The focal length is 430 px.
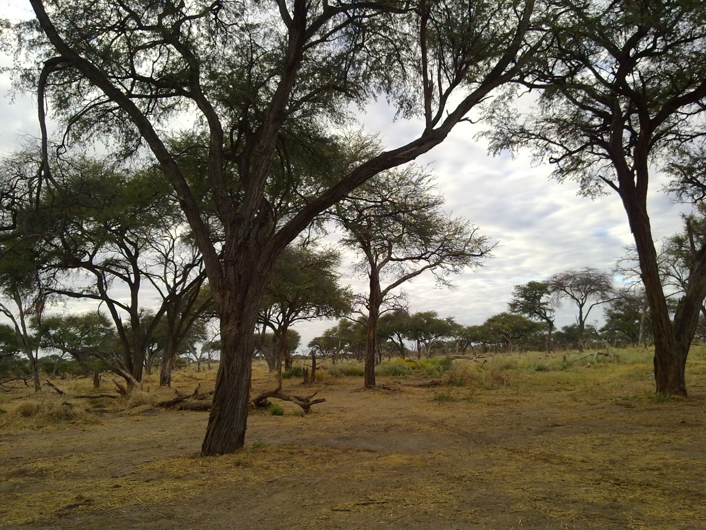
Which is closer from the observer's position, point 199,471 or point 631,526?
point 631,526

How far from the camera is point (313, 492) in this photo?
400 cm

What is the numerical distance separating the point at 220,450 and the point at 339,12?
668 centimetres

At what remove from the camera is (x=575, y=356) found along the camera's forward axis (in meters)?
24.5

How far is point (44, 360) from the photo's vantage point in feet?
94.9

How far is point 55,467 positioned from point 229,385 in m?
2.18

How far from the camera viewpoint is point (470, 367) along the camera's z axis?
16641mm

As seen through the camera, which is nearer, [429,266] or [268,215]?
[268,215]

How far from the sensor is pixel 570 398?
33.7ft

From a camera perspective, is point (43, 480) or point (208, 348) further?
point (208, 348)

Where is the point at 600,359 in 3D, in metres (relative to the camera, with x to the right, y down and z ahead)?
(11.66, 4.42, 20.31)

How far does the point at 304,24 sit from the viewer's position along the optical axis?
5895 millimetres

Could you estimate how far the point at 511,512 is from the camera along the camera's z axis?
330cm

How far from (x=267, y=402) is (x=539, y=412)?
601 cm

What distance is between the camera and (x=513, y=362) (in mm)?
20734

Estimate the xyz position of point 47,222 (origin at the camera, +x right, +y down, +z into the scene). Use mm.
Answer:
(-6682, -922, 9438)

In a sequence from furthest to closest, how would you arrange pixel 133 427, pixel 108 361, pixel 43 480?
pixel 108 361 → pixel 133 427 → pixel 43 480

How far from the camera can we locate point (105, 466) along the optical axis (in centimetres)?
510

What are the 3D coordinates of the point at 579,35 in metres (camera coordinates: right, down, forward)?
(4.33, -4.39, 8.26)

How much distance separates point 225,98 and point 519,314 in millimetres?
35818

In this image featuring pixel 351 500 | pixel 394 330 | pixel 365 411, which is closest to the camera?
pixel 351 500

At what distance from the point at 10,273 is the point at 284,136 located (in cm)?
1041

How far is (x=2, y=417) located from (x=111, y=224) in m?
6.17
